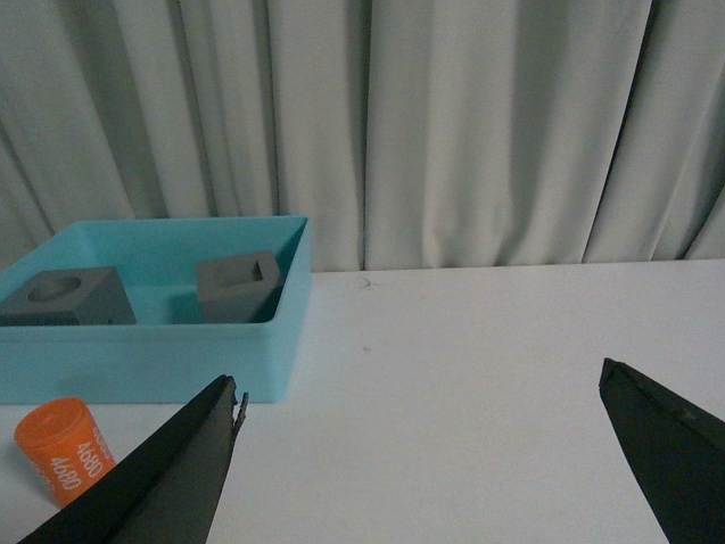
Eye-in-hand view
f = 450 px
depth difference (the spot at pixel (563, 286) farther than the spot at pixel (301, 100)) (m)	0.087
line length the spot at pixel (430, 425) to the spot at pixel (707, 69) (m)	0.497
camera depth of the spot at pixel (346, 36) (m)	0.513
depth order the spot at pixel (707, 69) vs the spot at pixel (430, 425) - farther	spot at pixel (707, 69)
